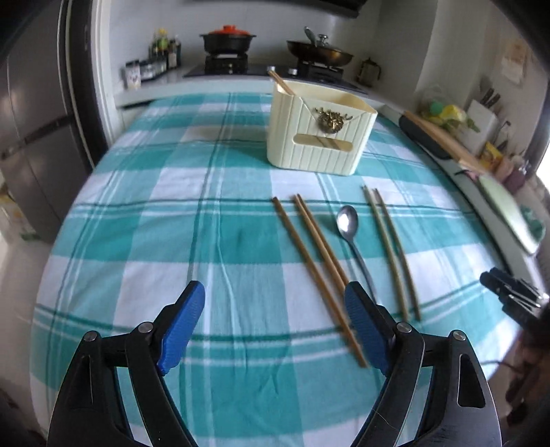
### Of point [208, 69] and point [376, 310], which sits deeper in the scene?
Point [208, 69].

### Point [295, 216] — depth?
Approx. 11 inches.

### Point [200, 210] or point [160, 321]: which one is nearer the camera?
Point [160, 321].

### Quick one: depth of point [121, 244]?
Approx. 8 inches.

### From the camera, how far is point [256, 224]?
Approx. 10 inches.

